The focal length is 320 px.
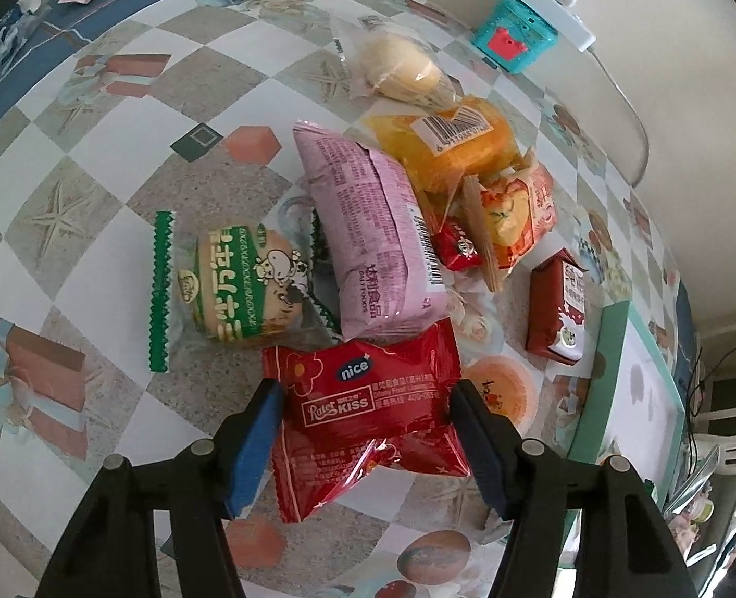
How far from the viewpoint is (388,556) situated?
5.12 inches

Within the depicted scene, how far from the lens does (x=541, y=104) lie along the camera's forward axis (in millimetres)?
306

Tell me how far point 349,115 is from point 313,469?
0.198 m

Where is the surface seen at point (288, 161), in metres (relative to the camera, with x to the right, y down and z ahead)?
(-0.043, -0.075, 0.160)

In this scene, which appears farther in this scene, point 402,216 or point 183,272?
point 402,216

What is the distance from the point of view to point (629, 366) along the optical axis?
9.78 inches

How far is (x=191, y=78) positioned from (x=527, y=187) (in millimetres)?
225

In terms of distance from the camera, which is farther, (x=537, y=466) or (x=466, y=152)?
(x=466, y=152)

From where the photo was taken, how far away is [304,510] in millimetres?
98

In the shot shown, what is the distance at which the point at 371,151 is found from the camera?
0.134m

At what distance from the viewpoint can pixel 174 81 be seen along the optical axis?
143 mm

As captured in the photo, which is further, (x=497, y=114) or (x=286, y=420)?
(x=497, y=114)

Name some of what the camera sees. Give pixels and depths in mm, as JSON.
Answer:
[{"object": "patterned table", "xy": [105, 164], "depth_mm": 119}, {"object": "green-edged biscuit packet", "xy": [240, 284], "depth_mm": 117}, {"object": "dark red carton", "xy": [558, 310], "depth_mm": 177}, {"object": "small red candy", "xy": [459, 252], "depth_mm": 168}, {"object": "orange packet", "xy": [449, 148], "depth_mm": 154}, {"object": "pink packet", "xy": [371, 237], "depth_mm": 121}]

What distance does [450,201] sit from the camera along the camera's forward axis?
16.6 centimetres

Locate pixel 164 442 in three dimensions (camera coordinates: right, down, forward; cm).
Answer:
(-8.8, 6.2, 10.8)

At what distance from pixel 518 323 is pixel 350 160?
0.482ft

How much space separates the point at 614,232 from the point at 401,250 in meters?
0.339

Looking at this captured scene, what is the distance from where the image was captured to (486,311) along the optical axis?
18.7 centimetres
